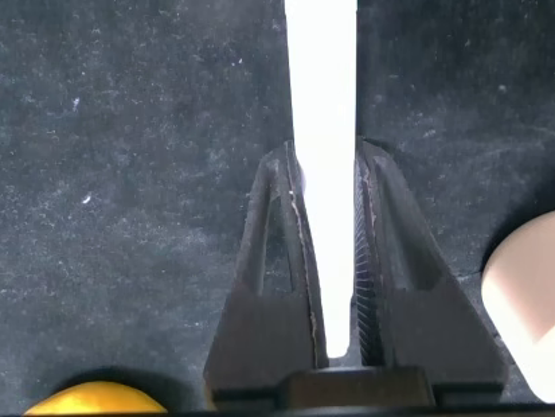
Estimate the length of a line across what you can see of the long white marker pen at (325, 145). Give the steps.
Actual size ≈ 1.5 cm
Edges: (294, 145), (354, 145)
Apparent size = 354 - 294 = 60 px
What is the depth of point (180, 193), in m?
0.128
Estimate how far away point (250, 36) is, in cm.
10.6
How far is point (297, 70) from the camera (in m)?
0.104
